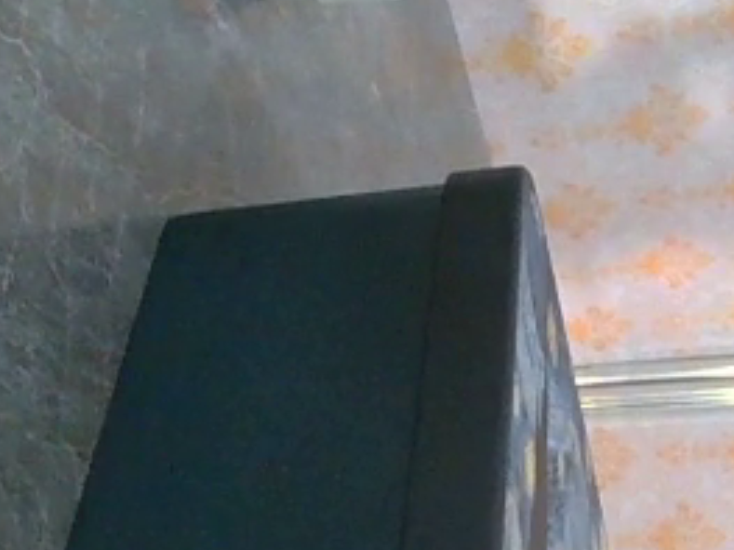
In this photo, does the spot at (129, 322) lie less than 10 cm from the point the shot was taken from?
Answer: No
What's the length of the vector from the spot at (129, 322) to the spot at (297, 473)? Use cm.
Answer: Around 5.4 cm
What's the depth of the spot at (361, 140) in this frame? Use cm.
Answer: Around 38.5 cm
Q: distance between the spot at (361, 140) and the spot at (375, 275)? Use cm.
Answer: Around 18.9 cm
